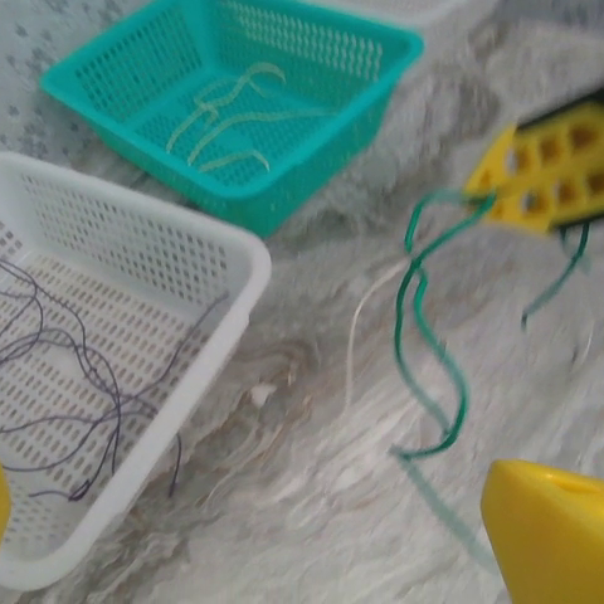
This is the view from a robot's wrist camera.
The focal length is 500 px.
Right or left: which way to slide the gripper toward the white basket seen at x=139, y=263?
A) right B) left
Answer:
B) left
Let me know the depth of the white basket seen at x=139, y=263.
A) 652 mm B) 223 mm C) 319 mm D) 456 mm
Answer:
D) 456 mm
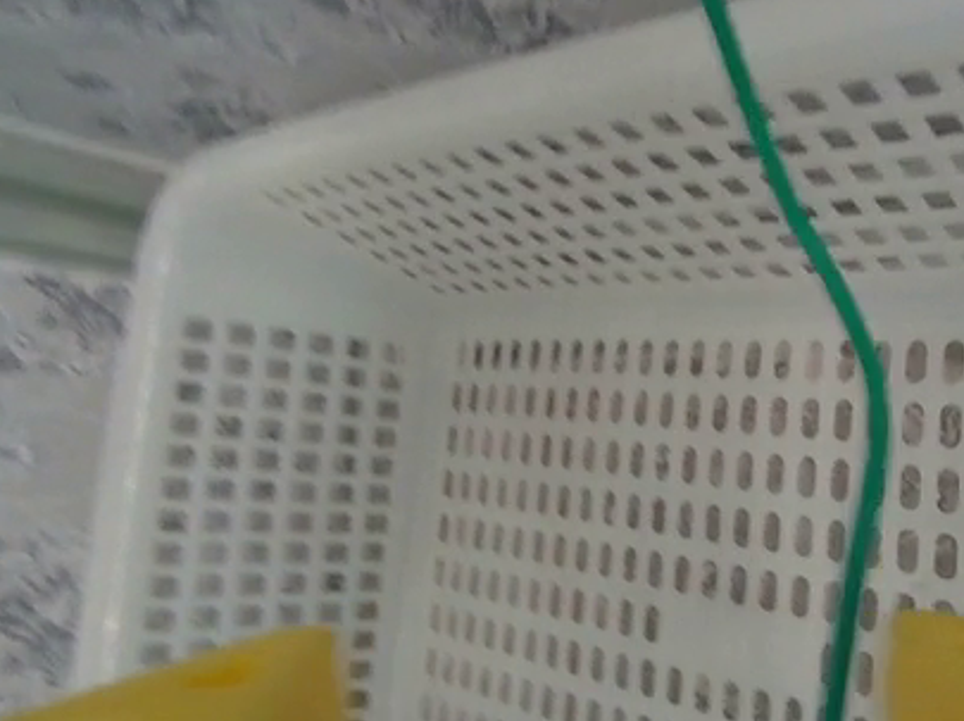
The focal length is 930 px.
Right or left: which way to slide the gripper toward the white basket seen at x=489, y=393?
A) left B) right
Answer:
A) left
Let me know the depth of the white basket.
A) 537 mm B) 334 mm C) 1392 mm D) 864 mm
Answer:
B) 334 mm
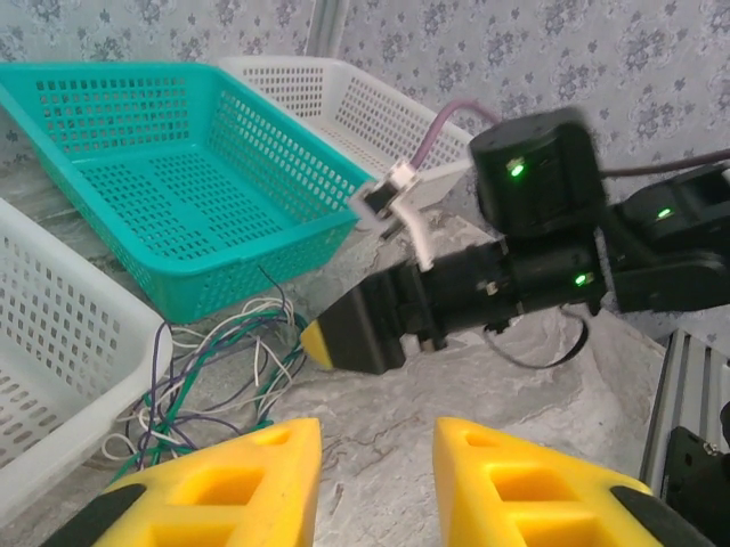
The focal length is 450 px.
Right or left: which way to slide the gripper toward the white basket seen at x=76, y=335?
A) left B) right
Answer:
A) left
Let me know the depth of the white basket seen at x=76, y=335.
A) 293 mm B) 137 mm
Answer:
A) 293 mm
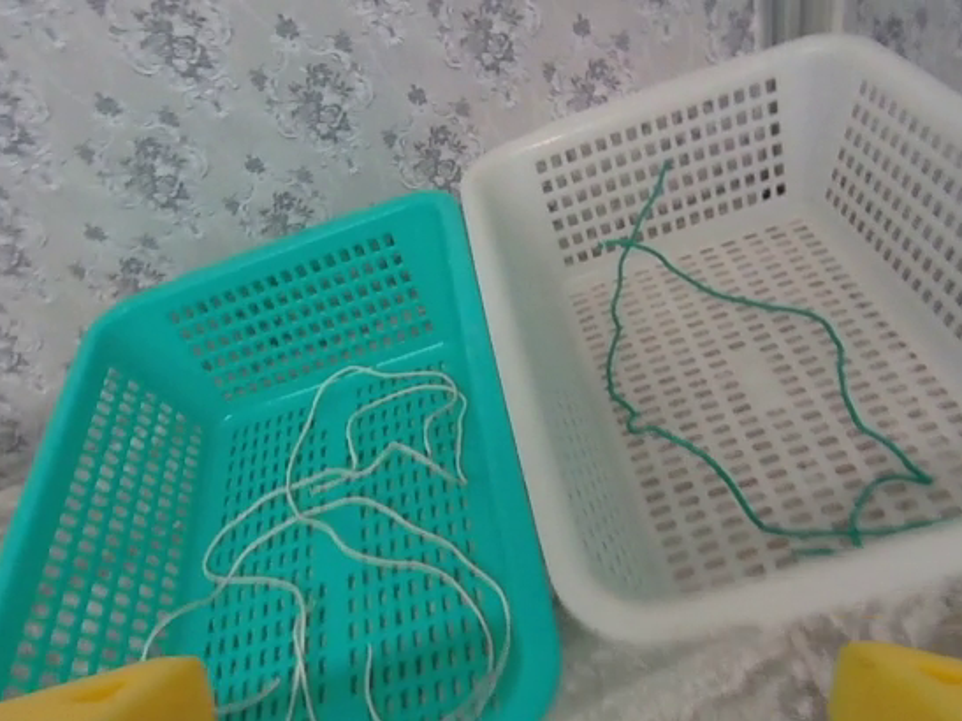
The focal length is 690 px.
Right or left: which way to slide the gripper toward the white basket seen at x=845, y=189?
A) left B) right
Answer:
B) right
Let me know the depth of the white basket.
A) 442 mm B) 655 mm C) 298 mm
Answer:
A) 442 mm
